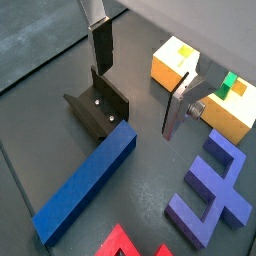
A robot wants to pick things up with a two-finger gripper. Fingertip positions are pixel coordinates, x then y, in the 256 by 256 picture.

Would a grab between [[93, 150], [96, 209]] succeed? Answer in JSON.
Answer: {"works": true}

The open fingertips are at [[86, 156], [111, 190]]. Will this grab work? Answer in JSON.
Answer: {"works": true}

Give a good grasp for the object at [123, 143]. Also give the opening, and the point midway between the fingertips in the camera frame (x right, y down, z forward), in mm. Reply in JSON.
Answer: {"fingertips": [[74, 166], [118, 186]], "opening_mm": 90, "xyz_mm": [-55, 68, 293]}

